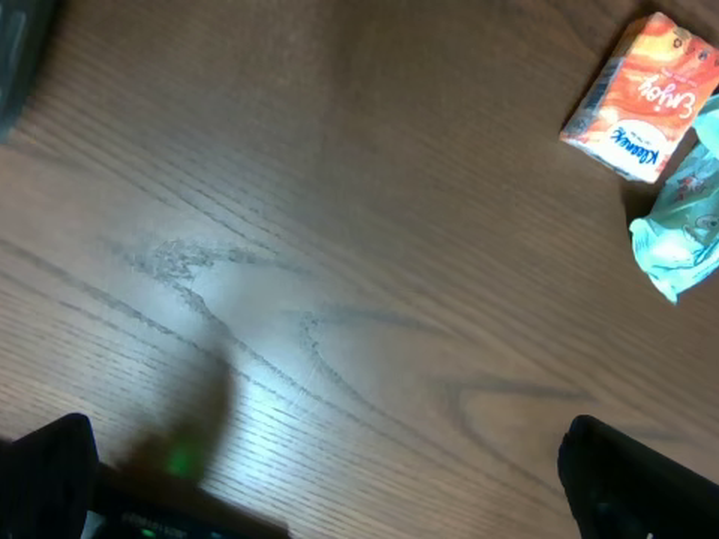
- I need to know: is pixel (x=6, y=129) nearer the camera than pixel (x=295, y=345) is? (Y/N)
- Y.
- Estimate how far pixel (x=6, y=129) lies from pixel (x=336, y=237) in the physical scene.
- 19 centimeters.
- Which is closer: pixel (x=605, y=120), pixel (x=695, y=346)?
- Pixel (x=605, y=120).
- How far back from the lens is pixel (x=336, y=237)?
- 30 centimeters.
- What's the distance to pixel (x=655, y=301) from the camera position?
- 34 centimeters.
- I need to know if pixel (x=550, y=430) is closer than 90 centimeters to the camera. (Y/N)
- Y.
- distance pixel (x=695, y=346) and pixel (x=295, y=345)
- 27 centimeters.
